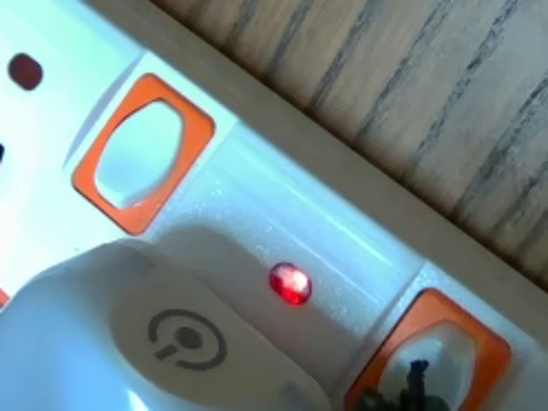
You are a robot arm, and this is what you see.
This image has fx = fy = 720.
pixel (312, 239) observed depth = 104 mm.
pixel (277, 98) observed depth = 122 mm.
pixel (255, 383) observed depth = 86 mm.
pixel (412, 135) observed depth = 115 mm.
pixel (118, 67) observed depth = 116 mm.
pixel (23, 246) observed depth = 126 mm.
